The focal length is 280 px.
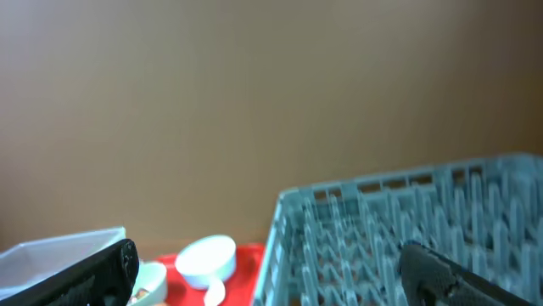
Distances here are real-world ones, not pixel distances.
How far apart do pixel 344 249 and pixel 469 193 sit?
30.9cm

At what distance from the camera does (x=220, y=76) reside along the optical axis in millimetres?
612

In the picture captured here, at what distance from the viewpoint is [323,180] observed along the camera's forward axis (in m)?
0.636

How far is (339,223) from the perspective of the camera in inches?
20.84

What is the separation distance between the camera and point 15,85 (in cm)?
69.6

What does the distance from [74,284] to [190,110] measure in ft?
1.996

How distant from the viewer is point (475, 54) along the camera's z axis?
0.521 m

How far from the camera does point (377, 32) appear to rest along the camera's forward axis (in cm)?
53.9

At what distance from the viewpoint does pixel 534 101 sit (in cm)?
52.4

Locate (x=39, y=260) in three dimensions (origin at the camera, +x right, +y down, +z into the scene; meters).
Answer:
(-0.566, 0.266, 0.673)

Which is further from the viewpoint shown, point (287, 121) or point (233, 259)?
point (287, 121)

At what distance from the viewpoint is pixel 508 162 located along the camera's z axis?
0.530m

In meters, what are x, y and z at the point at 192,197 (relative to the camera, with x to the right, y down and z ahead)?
(-0.195, 0.115, 0.702)

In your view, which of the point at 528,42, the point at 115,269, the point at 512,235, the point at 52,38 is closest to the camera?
the point at 115,269

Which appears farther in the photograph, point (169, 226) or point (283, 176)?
point (169, 226)

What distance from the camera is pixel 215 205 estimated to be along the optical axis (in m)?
0.698

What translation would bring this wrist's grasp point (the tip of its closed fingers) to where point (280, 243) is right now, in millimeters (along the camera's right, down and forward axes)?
(21, 123, 384)

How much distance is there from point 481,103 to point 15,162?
115.9 cm

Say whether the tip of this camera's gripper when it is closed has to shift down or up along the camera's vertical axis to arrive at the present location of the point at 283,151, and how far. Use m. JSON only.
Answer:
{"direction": "up", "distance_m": 0.037}

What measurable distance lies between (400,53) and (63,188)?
91.2 centimetres

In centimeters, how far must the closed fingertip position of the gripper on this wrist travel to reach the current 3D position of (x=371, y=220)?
42.8

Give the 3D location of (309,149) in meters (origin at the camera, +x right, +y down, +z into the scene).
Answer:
(0.091, -0.007, 0.622)

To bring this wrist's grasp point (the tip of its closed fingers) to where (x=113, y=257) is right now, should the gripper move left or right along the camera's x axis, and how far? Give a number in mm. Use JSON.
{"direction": "left", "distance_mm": 45}

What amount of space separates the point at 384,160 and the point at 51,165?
86.3cm

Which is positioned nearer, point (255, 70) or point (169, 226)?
point (255, 70)

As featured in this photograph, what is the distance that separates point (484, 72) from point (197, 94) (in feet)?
1.940

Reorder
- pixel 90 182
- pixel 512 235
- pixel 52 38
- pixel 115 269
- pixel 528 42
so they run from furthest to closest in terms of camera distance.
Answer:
pixel 90 182 > pixel 52 38 > pixel 528 42 > pixel 512 235 > pixel 115 269
